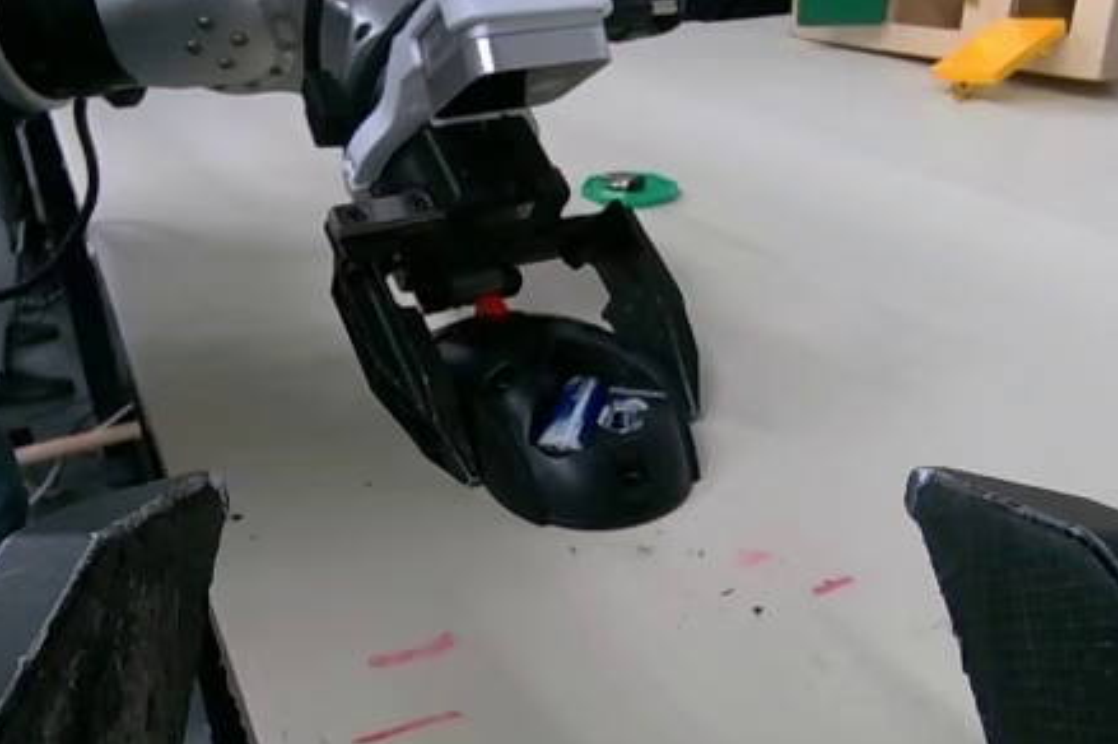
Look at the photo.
Query: To grasp the mouse at (579, 426), what opening width is needed? Round it.
Result: 6 centimetres
Query: Do you think the mouse at (579, 426) or the green round disc at (658, 192) is closer to the camera?
Result: The mouse
